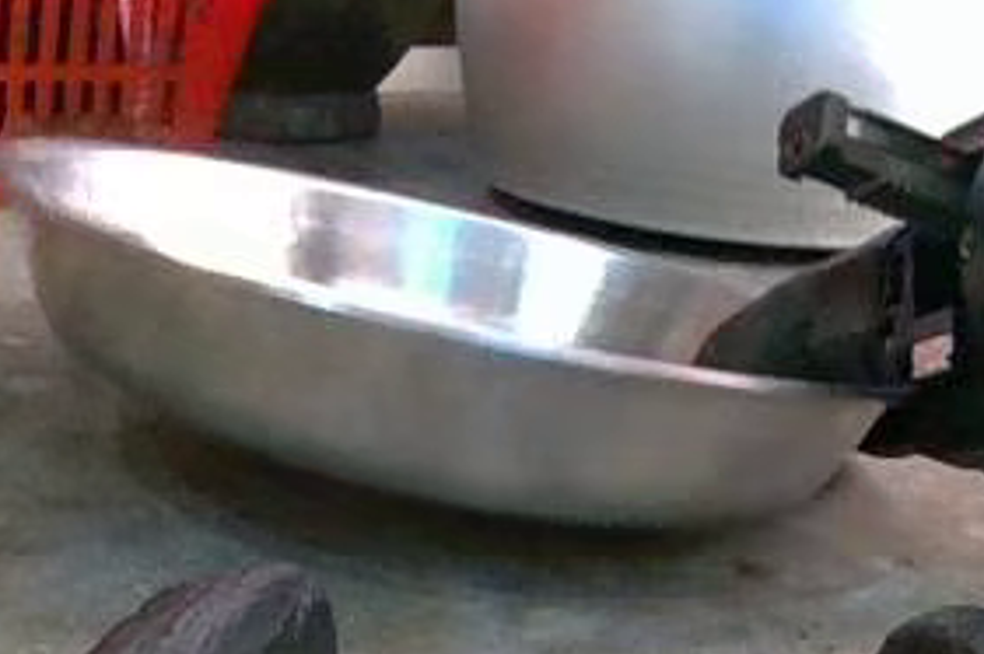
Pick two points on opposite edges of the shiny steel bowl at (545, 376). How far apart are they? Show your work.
Real span ~ 14.7 cm
Endpoints: (31, 262), (855, 445)
Apparent span = sqrt((855 - 31)**2 + (445 - 262)**2) = 844 px
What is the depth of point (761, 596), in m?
0.237
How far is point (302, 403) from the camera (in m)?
0.224
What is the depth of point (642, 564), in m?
0.245
